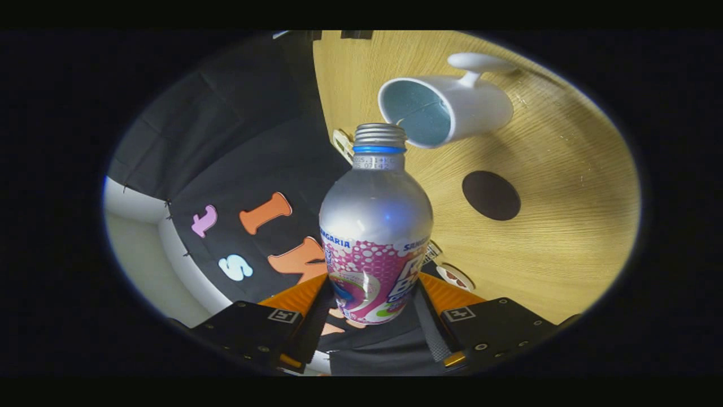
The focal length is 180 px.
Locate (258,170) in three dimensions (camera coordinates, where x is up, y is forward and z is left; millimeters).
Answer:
(178, 618, 414)

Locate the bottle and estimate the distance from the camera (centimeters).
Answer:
[375, 225], 7.9 centimeters

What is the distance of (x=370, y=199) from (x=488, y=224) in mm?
210

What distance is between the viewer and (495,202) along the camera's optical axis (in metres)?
0.176

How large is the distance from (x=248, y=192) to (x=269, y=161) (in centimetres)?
16.2

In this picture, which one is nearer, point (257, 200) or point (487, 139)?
point (487, 139)

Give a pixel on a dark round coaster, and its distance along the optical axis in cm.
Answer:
[491, 195], 17.6 cm

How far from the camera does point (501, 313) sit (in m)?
0.055

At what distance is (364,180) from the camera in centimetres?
8.5

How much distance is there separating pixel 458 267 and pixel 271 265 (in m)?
0.657

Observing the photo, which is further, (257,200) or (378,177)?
(257,200)

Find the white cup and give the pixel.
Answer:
(452,108)

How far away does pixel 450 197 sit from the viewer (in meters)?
0.249

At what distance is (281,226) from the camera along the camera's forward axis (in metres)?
0.652

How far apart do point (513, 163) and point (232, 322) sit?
236 mm

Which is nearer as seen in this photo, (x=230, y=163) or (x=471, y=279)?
(x=471, y=279)

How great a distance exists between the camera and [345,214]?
0.082 m

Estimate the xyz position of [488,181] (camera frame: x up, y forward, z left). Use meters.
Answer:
(0.037, 0.167, -0.134)

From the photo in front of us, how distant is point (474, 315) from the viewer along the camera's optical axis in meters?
0.060

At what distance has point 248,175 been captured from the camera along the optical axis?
2.001 feet
